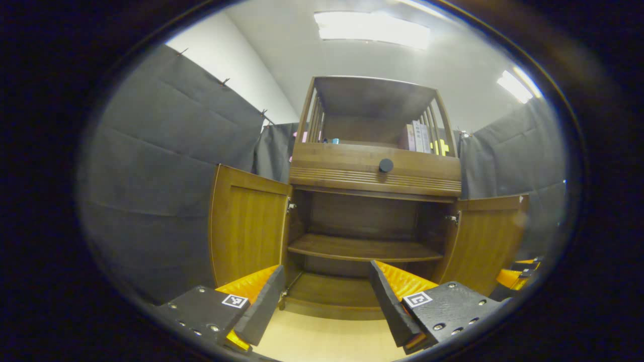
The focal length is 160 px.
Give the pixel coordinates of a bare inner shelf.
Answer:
(365,249)

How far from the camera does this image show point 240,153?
5.159ft

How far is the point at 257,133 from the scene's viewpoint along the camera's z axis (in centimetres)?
181.4

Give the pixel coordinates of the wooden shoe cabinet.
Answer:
[374,173]
